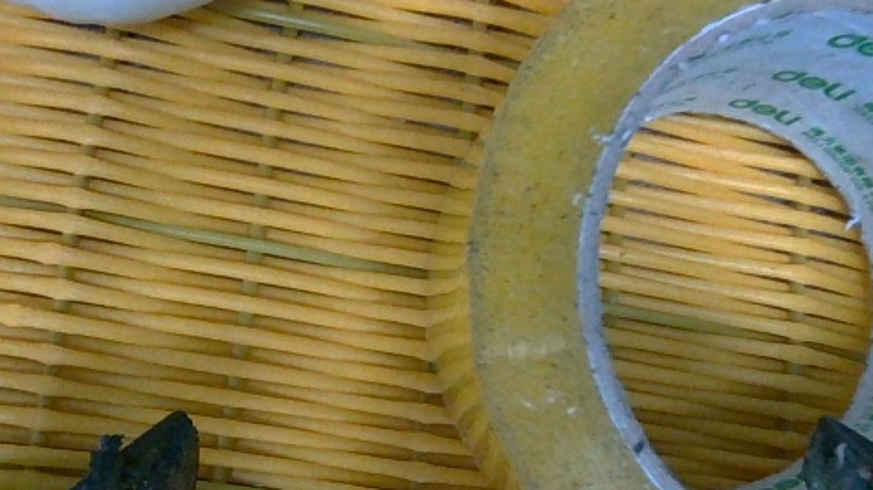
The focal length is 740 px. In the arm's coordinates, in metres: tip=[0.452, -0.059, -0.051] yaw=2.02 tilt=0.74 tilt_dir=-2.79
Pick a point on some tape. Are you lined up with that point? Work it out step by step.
Tape: at (839, 21)
Going straight down, the gripper lands at: (502, 441)
Offset right in the image ~ 0.046 m
Offset up in the image ~ 0.059 m
Image right, in the arm's axes = (cos(yaw), sin(yaw)) = (cos(2.02), sin(2.02)) = (-0.434, 0.901)
Image up, in the arm's axes = (-sin(yaw), cos(yaw)) = (-0.901, -0.434)
Move = offset right * image right + offset up * image up = 0.046 * (-0.434, 0.901) + 0.059 * (-0.901, -0.434) = (-0.073, 0.016) m
Goal = tip + move = (0.452, -0.059) + (-0.073, 0.016) = (0.379, -0.043) m
Length of the move = sqrt((-0.073)**2 + 0.016**2) = 0.075 m
Lined up (within 0.02 m)? 0.075 >= 0.02, so no
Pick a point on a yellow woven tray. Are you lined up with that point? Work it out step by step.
Yellow woven tray: at (112, 228)
Going straight down, the gripper lands at: (502, 441)
Offset right in the image ~ -0.064 m
Offset up in the image ~ 0.037 m
Image right, in the arm's axes = (cos(yaw), sin(yaw)) = (cos(2.02), sin(2.02)) = (-0.434, 0.901)
Image up, in the arm's axes = (-sin(yaw), cos(yaw)) = (-0.901, -0.434)
Move = offset right * image right + offset up * image up = -0.064 * (-0.434, 0.901) + 0.037 * (-0.901, -0.434) = (-0.006, -0.074) m
Goal = tip + move = (0.452, -0.059) + (-0.006, -0.074) = (0.446, -0.133) m
Length of the move = sqrt((-0.006)**2 + (-0.074)**2) = 0.074 m
Lined up (within 0.02 m)? 0.074 >= 0.02, so no
